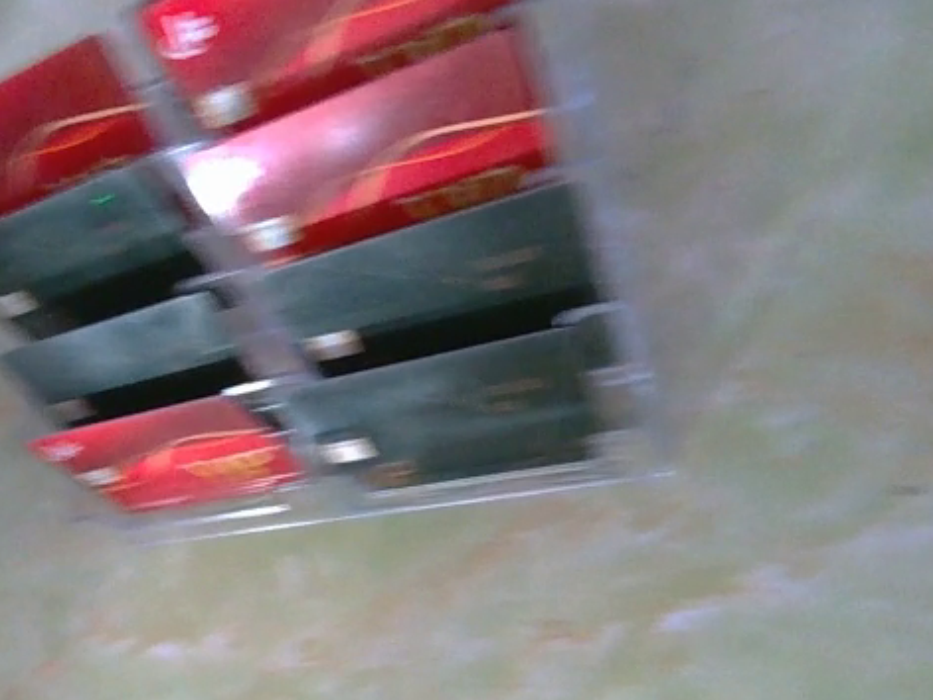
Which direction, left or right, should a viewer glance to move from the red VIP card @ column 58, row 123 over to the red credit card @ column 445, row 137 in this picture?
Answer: right
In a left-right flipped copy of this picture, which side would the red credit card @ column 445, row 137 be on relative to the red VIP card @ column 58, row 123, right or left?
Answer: left
